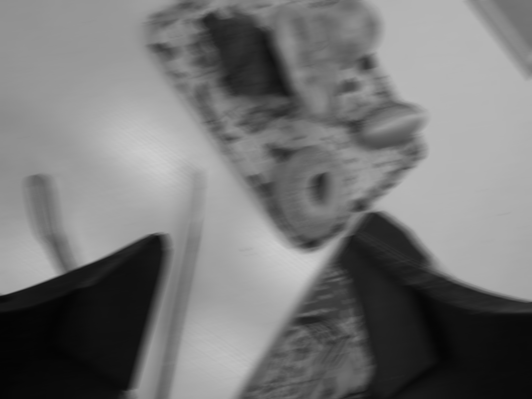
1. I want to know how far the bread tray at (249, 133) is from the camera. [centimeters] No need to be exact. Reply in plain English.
The bread tray at (249, 133) sits about 35 centimetres away.
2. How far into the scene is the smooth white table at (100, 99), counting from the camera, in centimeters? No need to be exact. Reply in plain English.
About 31 centimetres from the camera.
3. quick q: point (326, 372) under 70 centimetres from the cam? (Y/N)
Y
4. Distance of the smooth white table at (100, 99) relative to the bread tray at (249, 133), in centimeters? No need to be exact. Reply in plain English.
Estimated: 15 centimetres.
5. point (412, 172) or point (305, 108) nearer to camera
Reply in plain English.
Closer: point (305, 108)
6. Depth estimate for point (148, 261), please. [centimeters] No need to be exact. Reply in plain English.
About 13 centimetres.
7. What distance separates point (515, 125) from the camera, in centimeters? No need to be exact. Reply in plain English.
Roughly 48 centimetres from the viewpoint.
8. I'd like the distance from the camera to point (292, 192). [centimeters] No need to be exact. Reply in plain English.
Looks like 33 centimetres.
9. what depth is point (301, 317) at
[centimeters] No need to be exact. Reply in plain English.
Around 37 centimetres.
